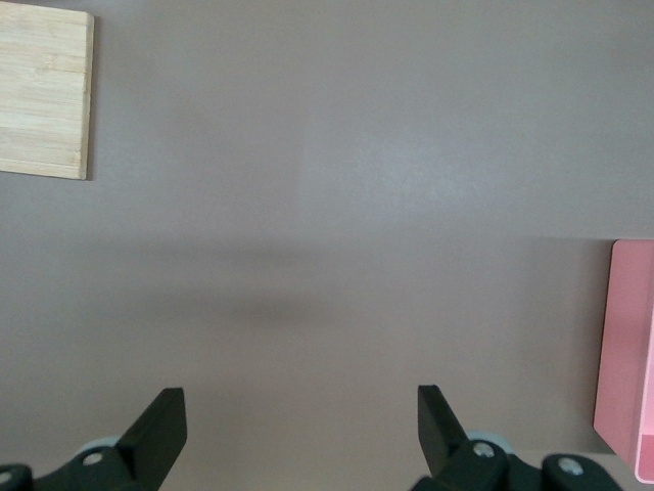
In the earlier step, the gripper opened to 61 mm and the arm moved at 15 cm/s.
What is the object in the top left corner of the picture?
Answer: It is a flat piece of light-coloured wood, like a board.
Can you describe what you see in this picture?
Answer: A smooth grey surface with part of a light wooden board at the upper left, part of a pink container at the right edge, and two black gripper fingers at the bottom.
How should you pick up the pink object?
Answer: Grip one of its thin side walls gently and lift it slowly, keeping it level.
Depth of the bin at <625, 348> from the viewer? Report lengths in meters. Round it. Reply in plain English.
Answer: I'd say 0.54 m.
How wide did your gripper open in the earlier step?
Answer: 61 mm
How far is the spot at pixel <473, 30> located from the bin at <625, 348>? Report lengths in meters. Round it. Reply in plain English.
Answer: ~0.49 m
